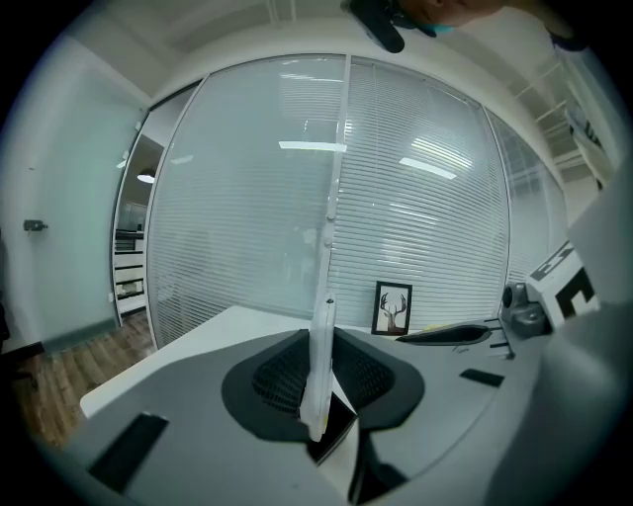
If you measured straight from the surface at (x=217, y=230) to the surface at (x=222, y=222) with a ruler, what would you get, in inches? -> 1.8 in
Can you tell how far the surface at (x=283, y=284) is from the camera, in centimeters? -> 60.2 cm
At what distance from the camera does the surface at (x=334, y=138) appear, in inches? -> 22.2 in
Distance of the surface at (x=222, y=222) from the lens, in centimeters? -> 60.4 cm
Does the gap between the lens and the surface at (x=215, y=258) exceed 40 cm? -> yes
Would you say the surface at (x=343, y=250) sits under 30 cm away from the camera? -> no
